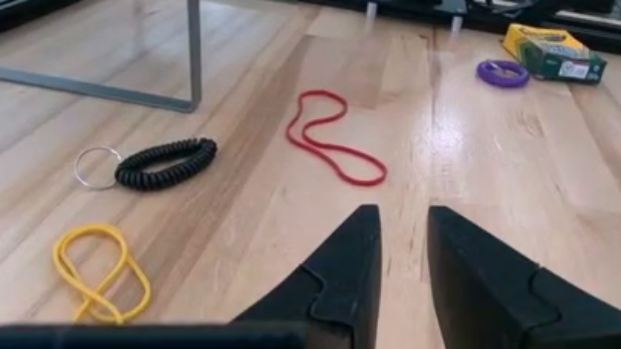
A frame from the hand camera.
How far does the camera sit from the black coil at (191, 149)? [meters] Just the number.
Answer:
0.308
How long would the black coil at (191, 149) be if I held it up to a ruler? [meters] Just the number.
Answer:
0.056
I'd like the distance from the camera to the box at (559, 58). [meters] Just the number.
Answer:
0.499
